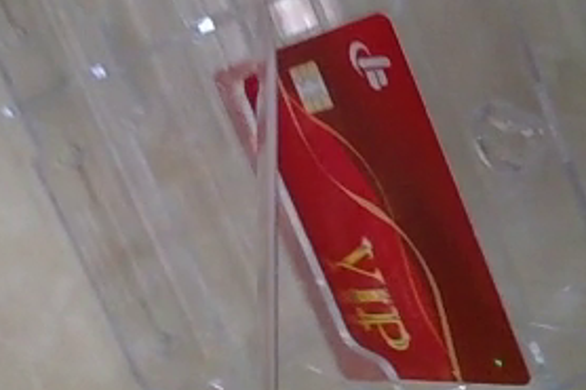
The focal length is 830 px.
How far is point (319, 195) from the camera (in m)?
0.191
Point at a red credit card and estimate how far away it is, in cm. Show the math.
Location: (386, 226)
Edge pixels: (303, 40), (436, 379)
Apparent size = sqrt((436 - 303)^2 + (379 - 40)^2) = 364 px
Actual size ≈ 8.4 cm
Distance from the camera = focal length * actual size / apparent size = 830 * 8.4 / 364 = 19.2 cm
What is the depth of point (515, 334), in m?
0.172
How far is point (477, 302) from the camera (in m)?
0.175
